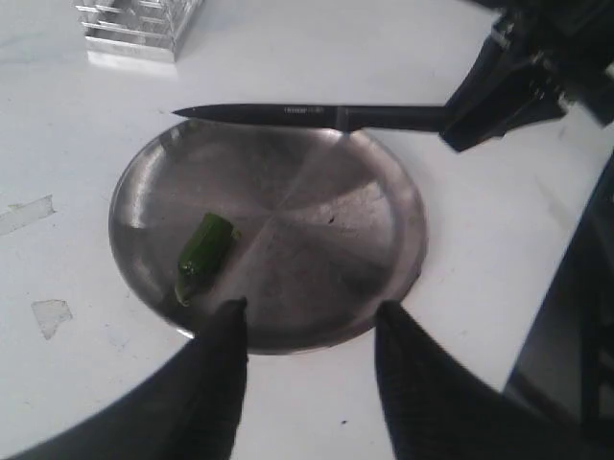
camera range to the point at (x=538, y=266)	40cm
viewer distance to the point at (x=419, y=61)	60cm
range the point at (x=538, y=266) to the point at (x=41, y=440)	38cm
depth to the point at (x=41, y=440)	28cm
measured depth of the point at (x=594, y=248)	42cm
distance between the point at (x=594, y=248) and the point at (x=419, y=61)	31cm
